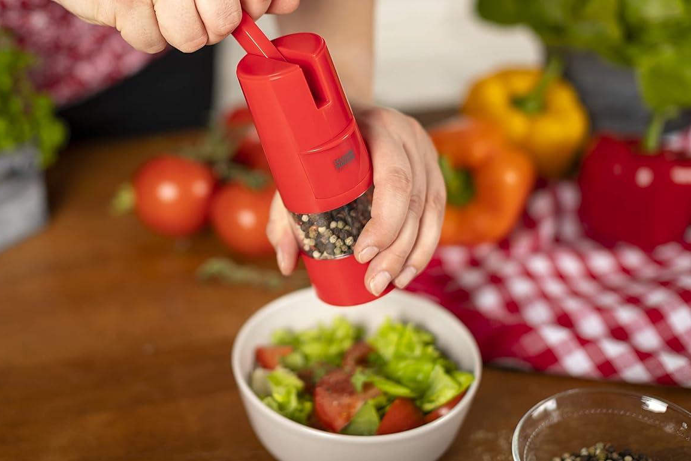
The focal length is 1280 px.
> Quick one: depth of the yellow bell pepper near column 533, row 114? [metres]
The depth is 1.025 metres.
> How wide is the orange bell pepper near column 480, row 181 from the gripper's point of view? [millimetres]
Close to 89 millimetres.
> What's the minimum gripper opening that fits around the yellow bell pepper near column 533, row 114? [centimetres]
Somewhere near 9.7 centimetres.
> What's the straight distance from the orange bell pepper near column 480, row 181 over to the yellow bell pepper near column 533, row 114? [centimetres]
11.5 centimetres or so.
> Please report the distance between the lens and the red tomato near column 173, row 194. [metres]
Maybe 0.918 metres.
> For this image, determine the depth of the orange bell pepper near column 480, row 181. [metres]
It's roughly 0.942 metres from the lens.
